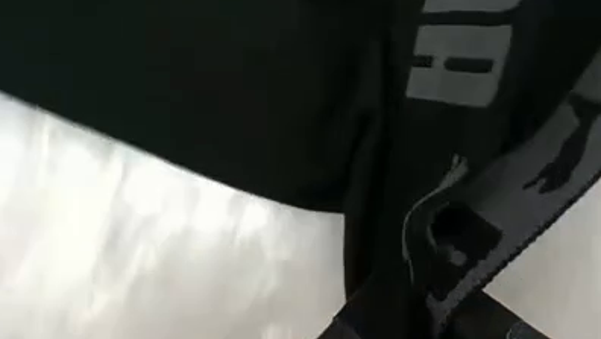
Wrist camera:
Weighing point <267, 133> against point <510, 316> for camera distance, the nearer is point <510, 316>.
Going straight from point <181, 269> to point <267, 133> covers 1.6in.
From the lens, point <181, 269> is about 5.1in away.
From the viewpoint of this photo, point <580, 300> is 4.7in away.
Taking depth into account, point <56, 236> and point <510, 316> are 4.4in apart.
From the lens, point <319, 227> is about 4.9in away.
